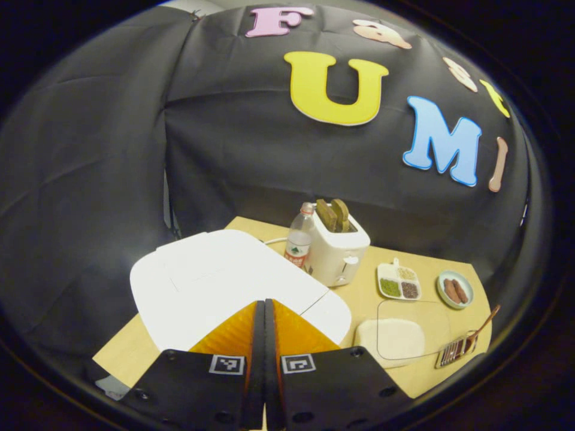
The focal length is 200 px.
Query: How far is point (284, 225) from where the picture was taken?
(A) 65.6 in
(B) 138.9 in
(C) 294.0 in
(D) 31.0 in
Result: (D) 31.0 in
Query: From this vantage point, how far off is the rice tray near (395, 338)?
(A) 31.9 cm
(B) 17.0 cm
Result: (A) 31.9 cm
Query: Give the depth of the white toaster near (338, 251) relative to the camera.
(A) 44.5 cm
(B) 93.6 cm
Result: (A) 44.5 cm
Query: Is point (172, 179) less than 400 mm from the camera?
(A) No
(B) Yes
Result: (A) No
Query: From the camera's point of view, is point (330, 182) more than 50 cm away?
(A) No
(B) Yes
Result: (B) Yes
